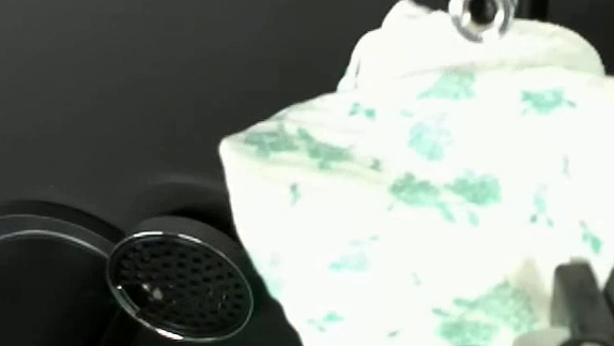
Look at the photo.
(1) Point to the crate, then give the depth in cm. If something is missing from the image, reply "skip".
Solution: skip
